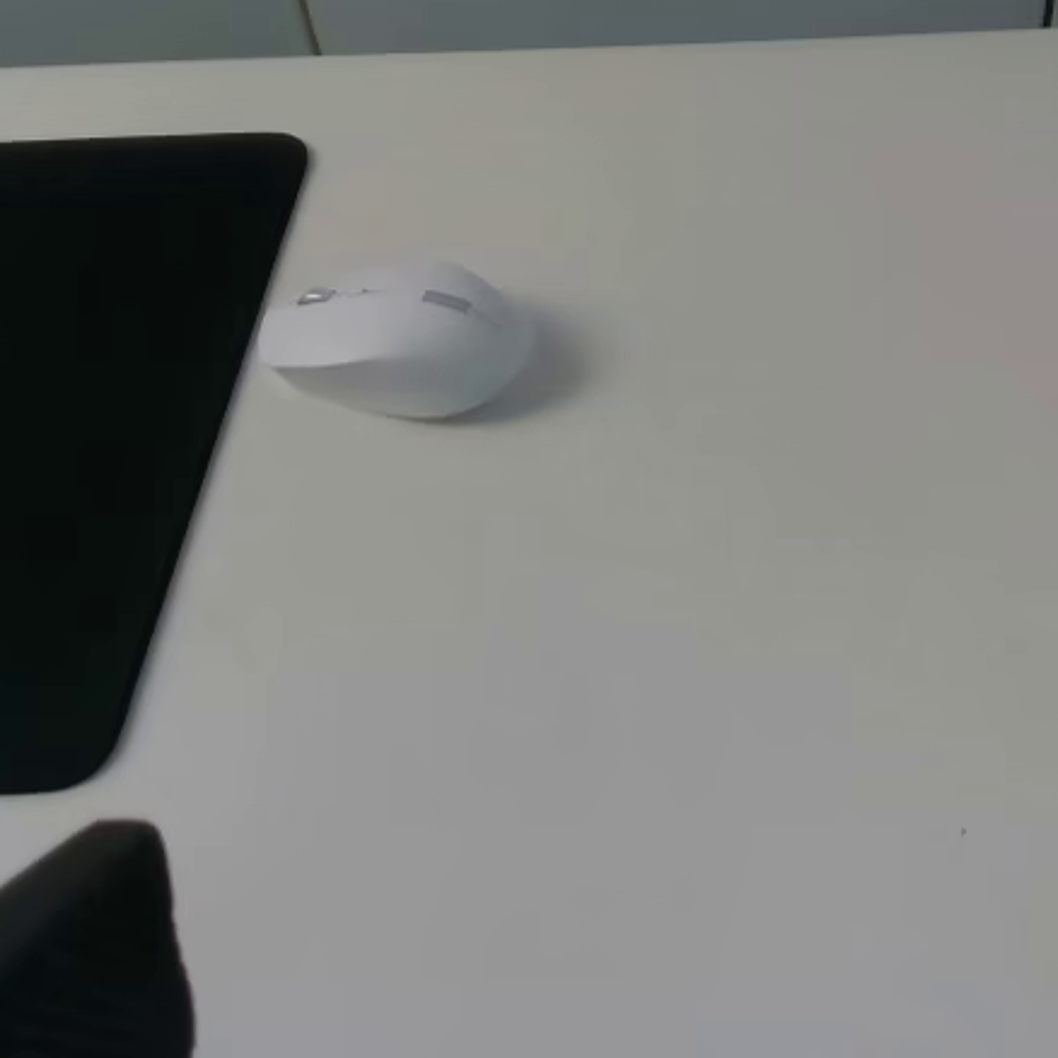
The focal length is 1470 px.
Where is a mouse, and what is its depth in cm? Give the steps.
Position in the image: (397, 344)
Opposite edges: (259, 357), (529, 332)
Size in the image = √((529 − 259)² + (357 − 332)²) = 271 px
Real size ≈ 9.3 cm
Depth = focal length × real size / size in the image = 1470 × 9.3 / 271 = 50.4 cm
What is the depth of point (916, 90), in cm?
62.9
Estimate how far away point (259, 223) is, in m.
0.589
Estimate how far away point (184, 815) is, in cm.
41.8
